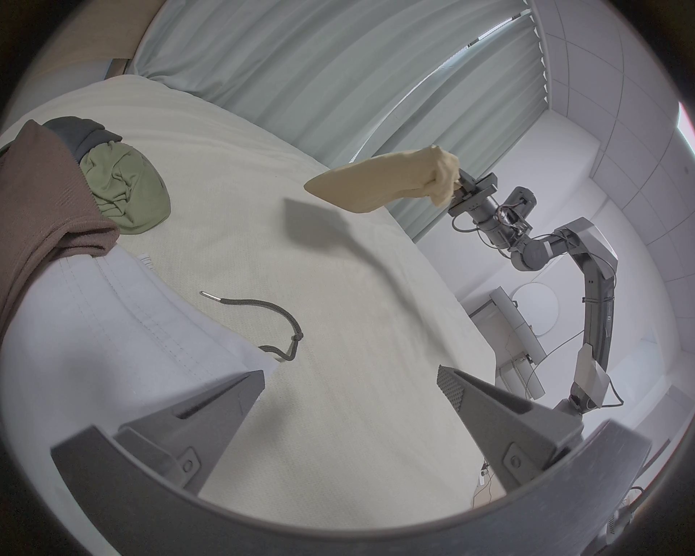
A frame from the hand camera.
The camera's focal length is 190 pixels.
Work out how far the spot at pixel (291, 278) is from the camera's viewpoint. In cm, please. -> 23.1 centimetres
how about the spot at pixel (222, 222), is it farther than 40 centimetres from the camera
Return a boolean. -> false
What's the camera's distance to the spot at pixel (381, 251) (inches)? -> 22.2 inches
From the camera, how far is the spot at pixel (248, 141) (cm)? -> 46.9 centimetres
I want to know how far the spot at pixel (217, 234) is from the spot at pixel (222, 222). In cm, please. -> 2.6 centimetres
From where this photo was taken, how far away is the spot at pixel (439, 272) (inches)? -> 85.3 inches
